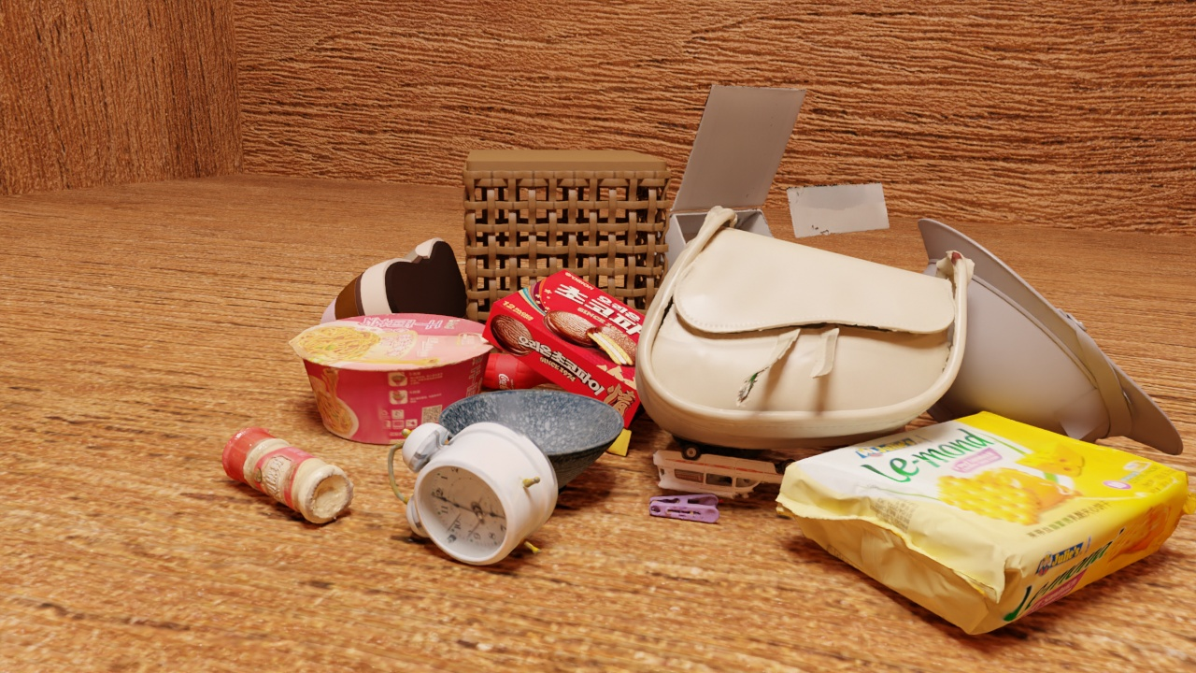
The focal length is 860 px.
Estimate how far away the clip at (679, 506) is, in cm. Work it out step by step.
Endpoints: (648, 508), (718, 511)
Actual span: about 5.0 cm
Span in pixels = sqrt((718 - 648)^2 + (511 - 508)^2) = 70 px
Depth = focal length * actual span / span in pixels = 860 * 5.0 / 70 = 61.4 cm
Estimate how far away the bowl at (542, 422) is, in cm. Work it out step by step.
Endpoints: (459, 400), (591, 464)
Actual span: about 11.0 cm
Span in pixels = sqrt((591 - 459)^2 + (464 - 400)^2) = 147 px
Depth = focal length * actual span / span in pixels = 860 * 11.0 / 147 = 64.4 cm
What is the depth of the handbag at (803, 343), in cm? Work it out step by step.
Endpoints: (640, 330), (967, 330)
Actual span: about 23.4 cm
Span in pixels = 967 - 640 = 327 px
Depth = focal length * actual span / span in pixels = 860 * 23.4 / 327 = 61.5 cm
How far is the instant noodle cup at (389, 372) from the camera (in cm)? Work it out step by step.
Endpoints: (291, 346), (492, 346)
Actual span: about 18.1 cm
Span in pixels = 492 - 291 = 201 px
Depth = focal length * actual span / span in pixels = 860 * 18.1 / 201 = 77.4 cm
